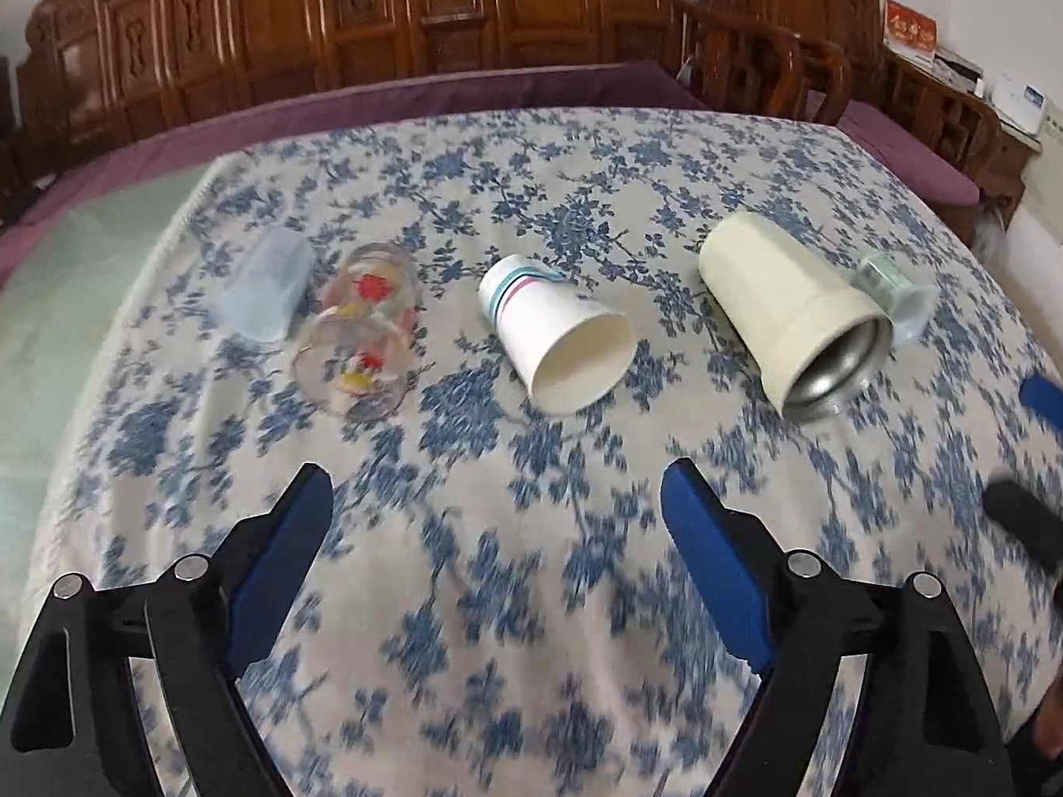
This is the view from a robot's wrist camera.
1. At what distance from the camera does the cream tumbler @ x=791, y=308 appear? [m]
0.237 m
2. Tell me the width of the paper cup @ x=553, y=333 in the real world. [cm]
5.9 cm
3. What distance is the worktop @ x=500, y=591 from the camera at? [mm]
213 mm
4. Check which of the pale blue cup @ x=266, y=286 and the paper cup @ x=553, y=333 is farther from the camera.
The pale blue cup
